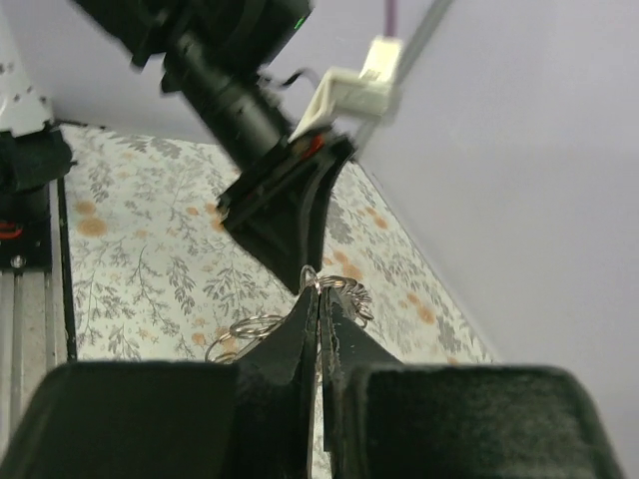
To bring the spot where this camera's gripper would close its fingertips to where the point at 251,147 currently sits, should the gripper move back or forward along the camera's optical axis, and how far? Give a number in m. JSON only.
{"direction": "forward", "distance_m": 0.132}

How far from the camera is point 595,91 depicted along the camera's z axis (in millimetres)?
650

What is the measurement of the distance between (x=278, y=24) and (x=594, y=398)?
0.760 metres

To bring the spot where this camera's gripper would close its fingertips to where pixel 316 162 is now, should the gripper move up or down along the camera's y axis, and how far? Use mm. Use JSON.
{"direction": "up", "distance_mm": 74}

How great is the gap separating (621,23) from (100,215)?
87.4 centimetres

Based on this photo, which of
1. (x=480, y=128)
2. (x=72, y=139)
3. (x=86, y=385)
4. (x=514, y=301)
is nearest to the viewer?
(x=86, y=385)

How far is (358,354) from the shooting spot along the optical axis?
82 mm

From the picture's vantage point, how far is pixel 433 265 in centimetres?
91.9

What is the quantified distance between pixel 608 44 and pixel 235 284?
723mm

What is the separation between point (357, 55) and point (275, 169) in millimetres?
751

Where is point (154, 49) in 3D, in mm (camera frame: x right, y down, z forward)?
(-123, -142, 282)

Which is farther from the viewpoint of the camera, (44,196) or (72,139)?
(72,139)

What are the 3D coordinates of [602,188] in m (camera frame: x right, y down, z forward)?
(0.467, -0.093, 0.645)

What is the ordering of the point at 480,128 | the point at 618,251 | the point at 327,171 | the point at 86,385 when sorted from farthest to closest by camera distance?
the point at 480,128, the point at 618,251, the point at 327,171, the point at 86,385

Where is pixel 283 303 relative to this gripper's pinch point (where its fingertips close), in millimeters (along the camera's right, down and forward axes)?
(-64, 79, 486)

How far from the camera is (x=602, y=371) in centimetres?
65.0

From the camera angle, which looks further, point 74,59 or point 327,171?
point 74,59

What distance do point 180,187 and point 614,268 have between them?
758 millimetres

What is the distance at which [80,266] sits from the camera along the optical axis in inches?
20.54

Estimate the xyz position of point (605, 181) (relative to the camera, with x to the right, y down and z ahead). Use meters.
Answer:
(0.469, -0.104, 0.641)

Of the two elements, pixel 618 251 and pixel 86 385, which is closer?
pixel 86 385

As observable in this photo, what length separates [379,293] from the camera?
2.499ft

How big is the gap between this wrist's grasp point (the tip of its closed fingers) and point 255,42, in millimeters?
192

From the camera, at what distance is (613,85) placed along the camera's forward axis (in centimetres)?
62.9

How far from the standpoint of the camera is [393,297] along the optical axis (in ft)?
2.530

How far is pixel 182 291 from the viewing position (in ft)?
1.858

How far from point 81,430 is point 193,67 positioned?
0.959 feet
